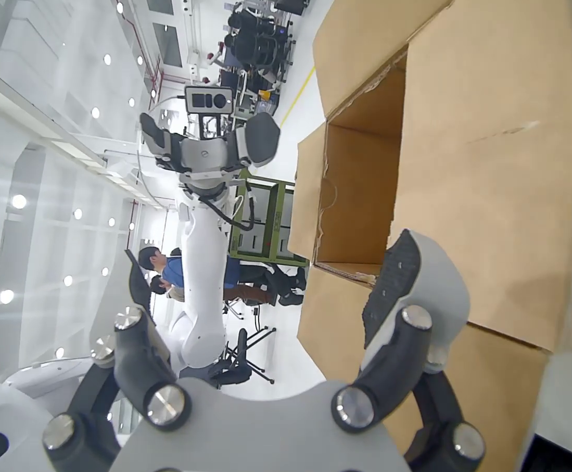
The image puts the point at (452, 108) at a depth of 0.182 m.
The extra depth of the point at (155, 223) over the point at (190, 261) is 5.593 m.
The point at (484, 316) lies at roughly 0.149 m from the camera.
Measured from the camera, the farther of the point at (278, 112) and the point at (196, 271) is the point at (278, 112).
